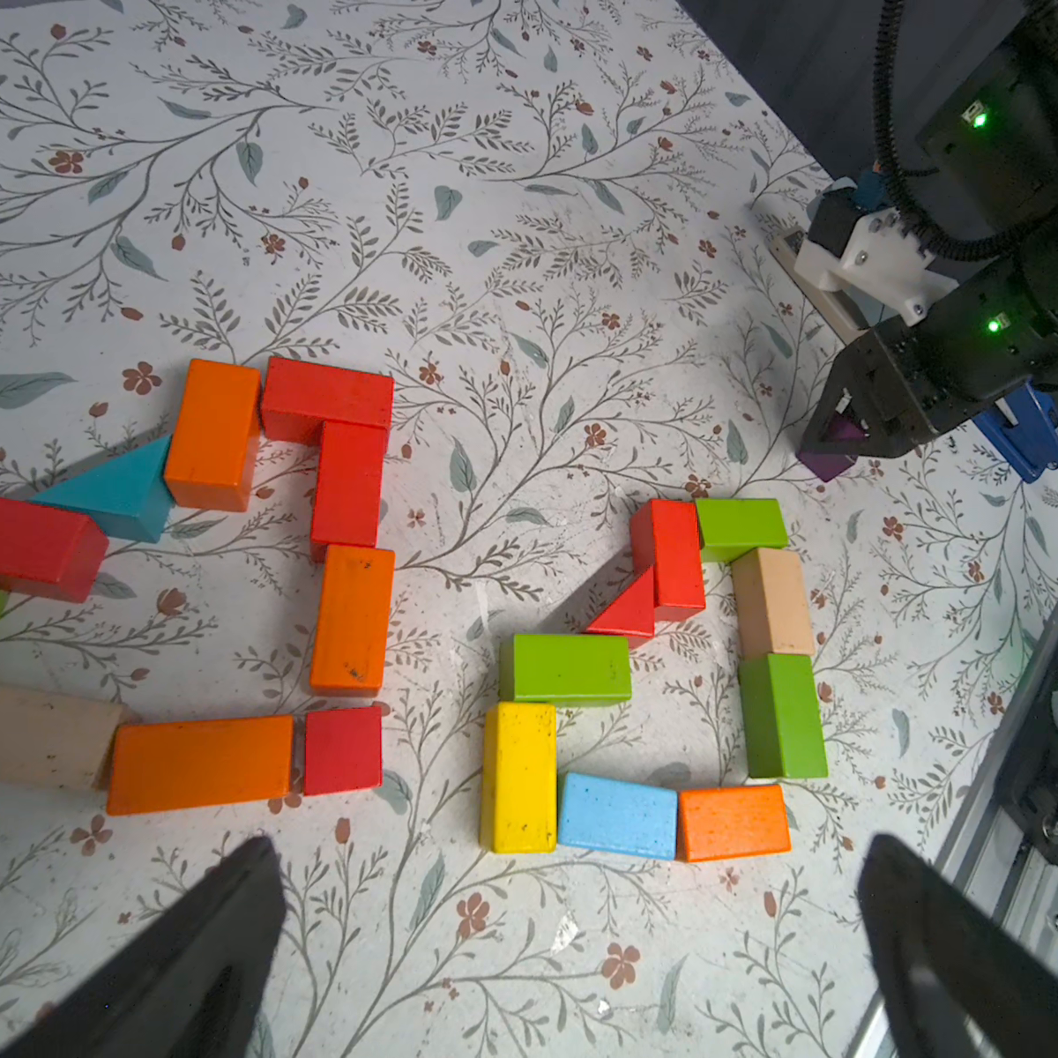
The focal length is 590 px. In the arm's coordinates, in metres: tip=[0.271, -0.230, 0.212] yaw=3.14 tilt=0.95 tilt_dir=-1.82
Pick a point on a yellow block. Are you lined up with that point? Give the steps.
Yellow block: at (518, 780)
Going straight down, the gripper lands at: (423, 840)
Error right in the image ≈ 0.036 m
Error up in the image ≈ 0.022 m
Image right, in the arm's axes = (cos(yaw), sin(yaw)) = (cos(3.14), sin(3.14)) = (-1.000, 0.002)
Image up, in the arm's axes = (-sin(yaw), cos(yaw)) = (-0.002, -1.000)
Move = error right * image right + error up * image up = 0.036 * (-1.000, 0.002) + 0.022 * (-0.002, -1.000) = (-0.036, -0.022) m
New position = tip + move = (0.271, -0.230) + (-0.036, -0.022) = (0.235, -0.252) m
Length of the move = sqrt((-0.036)^2 + (-0.022)^2) = 0.042 m
Lined up (within 0.02 m)? 0.042 >= 0.02, so no
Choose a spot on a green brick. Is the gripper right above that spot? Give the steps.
Green brick: at (565, 670)
Going straight down, the gripper lands at: (423, 840)
Error right in the image ≈ 0.056 m
Error up in the image ≈ 0.067 m
Image right, in the arm's axes = (cos(yaw), sin(yaw)) = (cos(3.14), sin(3.14)) = (-1.000, 0.002)
Image up, in the arm's axes = (-sin(yaw), cos(yaw)) = (-0.002, -1.000)
Move = error right * image right + error up * image up = 0.056 * (-1.000, 0.002) + 0.067 * (-0.002, -1.000) = (-0.056, -0.067) m
New position = tip + move = (0.271, -0.230) + (-0.056, -0.067) = (0.215, -0.297) m
Length of the move = sqrt((-0.056)^2 + (-0.067)^2) = 0.087 m
Lined up (within 0.02 m)? 0.087 >= 0.02, so no
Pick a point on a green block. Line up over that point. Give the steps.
Green block: at (777, 677)
Going straight down, the gripper lands at: (423, 840)
Error right in the image ≈ 0.180 m
Error up in the image ≈ 0.073 m
Image right, in the arm's axes = (cos(yaw), sin(yaw)) = (cos(3.14), sin(3.14)) = (-1.000, 0.002)
Image up, in the arm's axes = (-sin(yaw), cos(yaw)) = (-0.002, -1.000)
Move = error right * image right + error up * image up = 0.180 * (-1.000, 0.002) + 0.073 * (-0.002, -1.000) = (-0.180, -0.073) m
New position = tip + move = (0.271, -0.230) + (-0.180, -0.073) = (0.091, -0.303) m
Length of the move = sqrt((-0.180)^2 + (-0.073)^2) = 0.194 m
Lined up before the move (within 0.02 m)? 0.194 >= 0.02, so no
